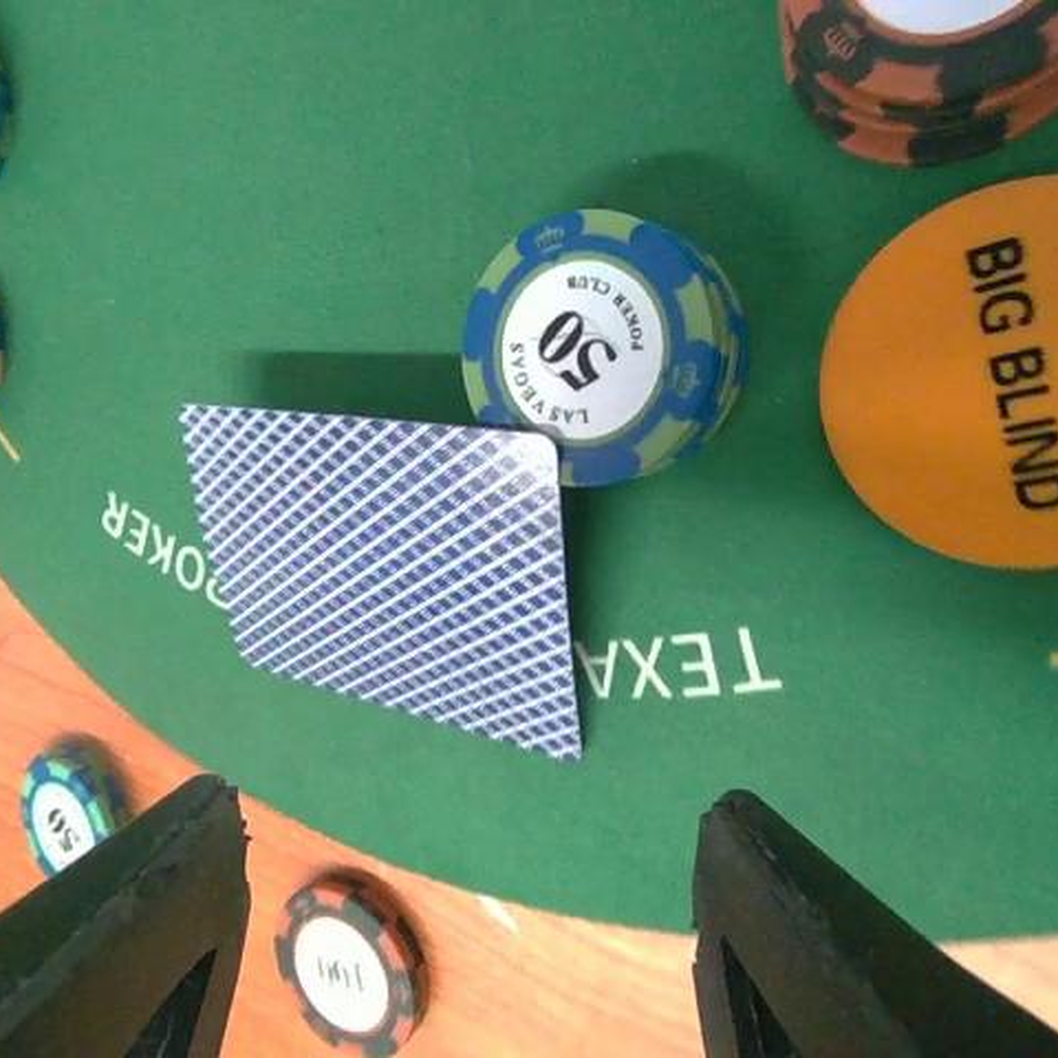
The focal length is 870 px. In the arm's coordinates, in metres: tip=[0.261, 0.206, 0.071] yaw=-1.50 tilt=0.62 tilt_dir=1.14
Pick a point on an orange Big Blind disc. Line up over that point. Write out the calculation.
Orange Big Blind disc: pixel (986, 375)
Spot straight below the gripper: (665, 683)
Gap right in the picture ≈ 0.043 m
Gap up in the picture ≈ 0.051 m
Picture right, in the arm's axes = (cos(yaw), sin(yaw)) = (cos(-1.50), sin(-1.50)) = (0.071, -0.997)
Picture up, in the arm's axes = (-sin(yaw), cos(yaw)) = (0.997, 0.071)
Move = gap right × picture right + gap up × picture up = 0.043 × (0.071, -0.997) + 0.051 × (0.997, 0.071) = (0.054, -0.039) m
Target = tip + move = (0.261, 0.206) + (0.054, -0.039) = (0.315, 0.167) m
Length of the move = √(0.054² + (-0.039)²) = 0.067 m
Lined up before moving (within 0.02 m)? 0.067 ≥ 0.02, so no
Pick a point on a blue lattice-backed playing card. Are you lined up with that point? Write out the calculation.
Blue lattice-backed playing card: pixel (391, 574)
Spot straight below the gripper: (665, 683)
Gap right in the picture ≈ -0.047 m
Gap up in the picture ≈ 0.015 m
Picture right, in the arm's axes = (cos(yaw), sin(yaw)) = (cos(-1.50), sin(-1.50)) = (0.071, -0.997)
Picture up, in the arm's axes = (-sin(yaw), cos(yaw)) = (0.997, 0.071)
Move = gap right × picture right + gap up × picture up = -0.047 × (0.071, -0.997) + 0.015 × (0.997, 0.071) = (0.012, 0.048) m
Target = tip + move = (0.261, 0.206) + (0.012, 0.048) = (0.273, 0.254) m
Length of the move = √(0.012² + 0.048²) = 0.049 m
Lined up (within 0.02 m)? 0.049 ≥ 0.02, so no
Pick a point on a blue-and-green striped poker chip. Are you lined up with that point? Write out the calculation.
Blue-and-green striped poker chip: pixel (600, 344)
Spot straight below the gripper: (665, 683)
Gap right in the picture ≈ -0.005 m
Gap up in the picture ≈ 0.055 m
Picture right, in the arm's axes = (cos(yaw), sin(yaw)) = (cos(-1.50), sin(-1.50)) = (0.071, -0.997)
Picture up, in the arm's axes = (-sin(yaw), cos(yaw)) = (0.997, 0.071)
Move = gap right × picture right + gap up × picture up = -0.005 × (0.071, -0.997) + 0.055 × (0.997, 0.071) = (0.054, 0.009) m
Target = tip + move = (0.261, 0.206) + (0.054, 0.009) = (0.315, 0.215) m
Length of the move = √(0.054² + 0.009²) = 0.055 m
Lined up (within 0.02 m)? 0.055 ≥ 0.02, so no
